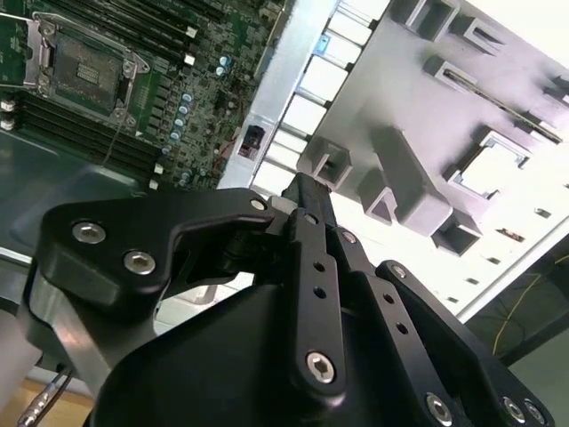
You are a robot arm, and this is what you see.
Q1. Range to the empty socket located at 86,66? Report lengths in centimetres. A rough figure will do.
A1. Around 32 centimetres.

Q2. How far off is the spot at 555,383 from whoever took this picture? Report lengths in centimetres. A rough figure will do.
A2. The spot at 555,383 sits about 163 centimetres away.

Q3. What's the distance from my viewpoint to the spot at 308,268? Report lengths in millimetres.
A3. 90 millimetres.

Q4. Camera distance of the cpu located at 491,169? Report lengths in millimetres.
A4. Its depth is about 353 millimetres.

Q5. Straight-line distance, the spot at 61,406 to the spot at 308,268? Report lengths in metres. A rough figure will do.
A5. They're about 1.14 metres apart.

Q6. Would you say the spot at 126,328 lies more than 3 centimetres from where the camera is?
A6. Yes.

